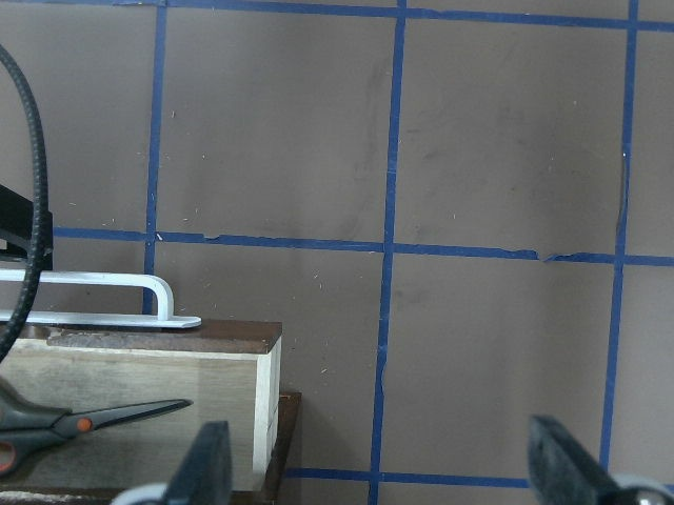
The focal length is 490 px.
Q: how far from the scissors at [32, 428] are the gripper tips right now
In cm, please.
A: 29 cm
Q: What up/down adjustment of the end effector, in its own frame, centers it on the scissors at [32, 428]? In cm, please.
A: 8 cm down
